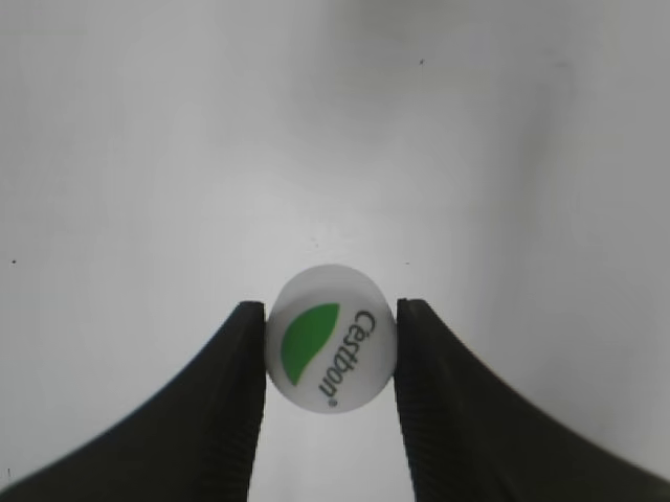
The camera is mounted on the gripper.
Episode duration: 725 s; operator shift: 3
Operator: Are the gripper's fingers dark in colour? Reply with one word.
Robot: Yes
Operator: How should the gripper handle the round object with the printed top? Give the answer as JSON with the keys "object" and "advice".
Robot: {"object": "round white top with a green leaf-like shape", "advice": "Hold it by its sides with gentle, even pressure and keep it steady while moving."}
Operator: When you look at this photo, can you tell me which of the two, point (47,342) or the cap seen at (331,354), is positioned farther away from the camera that took it?
Robot: Seen from the camera, of point (47,342) and the cap seen at (331,354) the further one is point (47,342).
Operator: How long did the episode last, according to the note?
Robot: 725 s
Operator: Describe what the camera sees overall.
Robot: Two dark gripper fingers reach in from the bottom of the view, one on each side of a round white top with a green leaf-like shape and the word Cestbon on it. Behind it is a plain, pale grey surface with a few small dark specks and some soft shadows.
